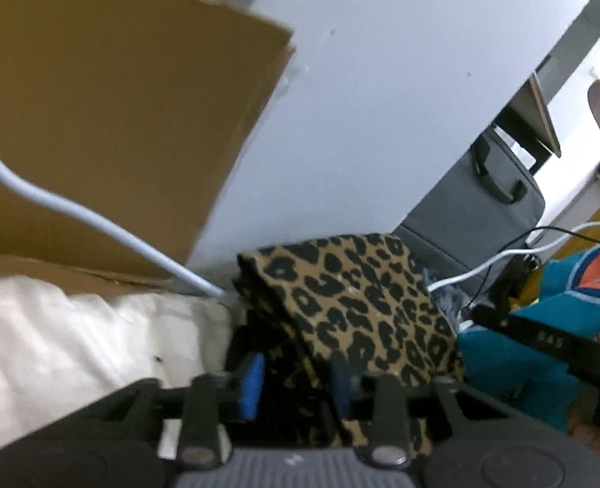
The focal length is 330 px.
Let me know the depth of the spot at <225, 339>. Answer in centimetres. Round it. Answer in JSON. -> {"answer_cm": 22}
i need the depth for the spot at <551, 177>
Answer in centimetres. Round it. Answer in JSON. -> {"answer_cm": 168}
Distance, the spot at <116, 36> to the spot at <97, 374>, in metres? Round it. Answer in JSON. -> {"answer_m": 0.20}
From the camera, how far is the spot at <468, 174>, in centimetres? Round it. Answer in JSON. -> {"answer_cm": 52}
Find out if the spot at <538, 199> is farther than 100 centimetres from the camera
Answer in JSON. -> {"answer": false}
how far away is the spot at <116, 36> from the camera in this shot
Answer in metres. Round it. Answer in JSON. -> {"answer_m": 0.13}
